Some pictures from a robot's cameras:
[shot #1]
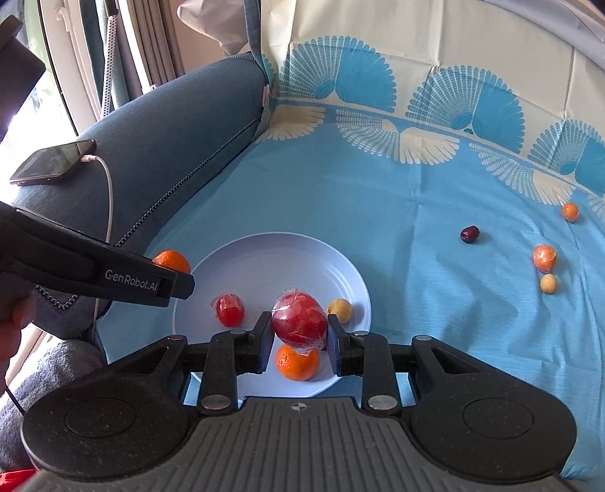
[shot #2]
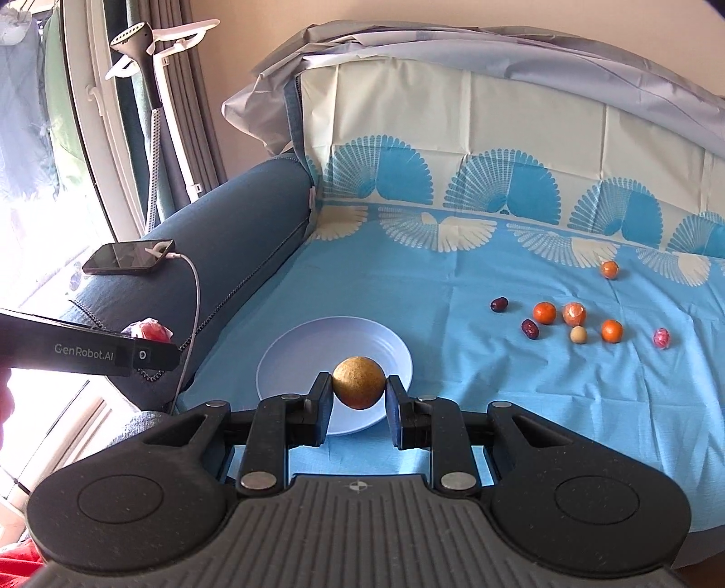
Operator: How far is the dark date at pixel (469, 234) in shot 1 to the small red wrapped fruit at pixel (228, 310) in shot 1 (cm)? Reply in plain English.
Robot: About 31.7 cm, straight-line.
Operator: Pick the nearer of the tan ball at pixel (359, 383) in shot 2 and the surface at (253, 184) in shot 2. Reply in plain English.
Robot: The closer one is the tan ball at pixel (359, 383) in shot 2.
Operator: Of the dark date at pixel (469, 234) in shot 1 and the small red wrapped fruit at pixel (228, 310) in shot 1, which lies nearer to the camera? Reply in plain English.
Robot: Looks like the small red wrapped fruit.
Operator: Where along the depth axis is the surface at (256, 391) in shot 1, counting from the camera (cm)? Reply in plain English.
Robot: Roughly 23.0 cm.
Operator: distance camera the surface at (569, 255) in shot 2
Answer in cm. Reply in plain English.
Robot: It's 60.3 cm away.
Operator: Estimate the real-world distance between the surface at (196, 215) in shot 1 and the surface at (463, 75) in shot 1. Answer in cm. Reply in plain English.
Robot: Estimated: 57.0 cm.
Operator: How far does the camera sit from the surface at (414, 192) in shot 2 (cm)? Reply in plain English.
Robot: Approximately 74.8 cm.
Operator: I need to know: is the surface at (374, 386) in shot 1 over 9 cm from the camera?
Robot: No.
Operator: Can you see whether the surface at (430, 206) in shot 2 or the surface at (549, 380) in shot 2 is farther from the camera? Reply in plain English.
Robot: The surface at (430, 206) in shot 2 is deeper.
